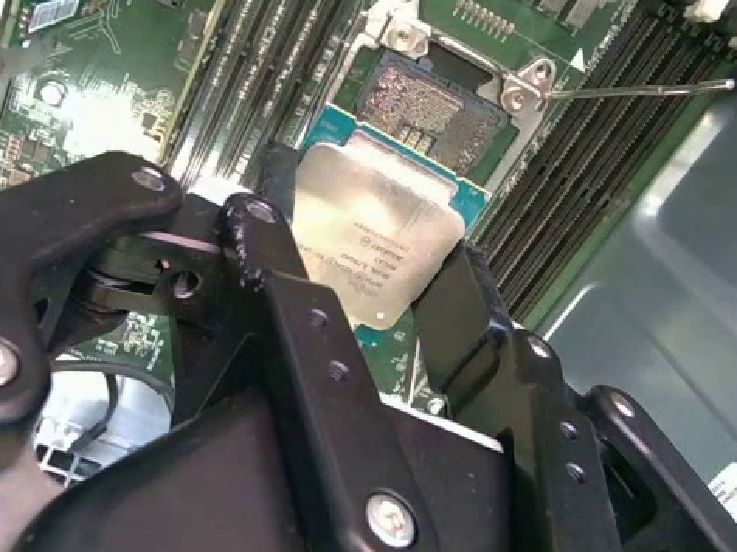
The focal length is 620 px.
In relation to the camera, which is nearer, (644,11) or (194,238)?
(194,238)

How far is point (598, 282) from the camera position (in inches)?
10.03

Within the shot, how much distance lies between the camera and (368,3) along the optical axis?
0.663ft

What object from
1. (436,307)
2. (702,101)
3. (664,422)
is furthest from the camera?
(702,101)

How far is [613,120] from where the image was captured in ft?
0.747

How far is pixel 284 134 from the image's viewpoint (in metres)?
0.220

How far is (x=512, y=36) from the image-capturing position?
0.697 ft

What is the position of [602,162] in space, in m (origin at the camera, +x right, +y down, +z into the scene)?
(0.088, -0.043, 0.235)

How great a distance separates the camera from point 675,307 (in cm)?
21.6

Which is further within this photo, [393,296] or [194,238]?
[393,296]

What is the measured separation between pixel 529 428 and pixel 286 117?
0.155 metres

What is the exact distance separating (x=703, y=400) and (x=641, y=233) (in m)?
0.075

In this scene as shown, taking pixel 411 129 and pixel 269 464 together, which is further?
pixel 411 129

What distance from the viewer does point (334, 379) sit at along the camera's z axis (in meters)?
0.079

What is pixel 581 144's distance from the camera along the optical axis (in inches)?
9.03

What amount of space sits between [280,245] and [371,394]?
0.038m

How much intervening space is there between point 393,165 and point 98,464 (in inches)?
9.50

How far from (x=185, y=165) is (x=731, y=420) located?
0.193m

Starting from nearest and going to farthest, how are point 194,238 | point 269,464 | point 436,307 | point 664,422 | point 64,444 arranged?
point 269,464 → point 194,238 → point 436,307 → point 664,422 → point 64,444

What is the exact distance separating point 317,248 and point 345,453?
0.086m

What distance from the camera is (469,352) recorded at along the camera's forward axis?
0.130 m

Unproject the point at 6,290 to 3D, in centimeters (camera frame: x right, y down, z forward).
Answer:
(-4.1, 0.2, 6.6)

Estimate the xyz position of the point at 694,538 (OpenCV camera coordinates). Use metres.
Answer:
(0.049, 0.039, 0.096)
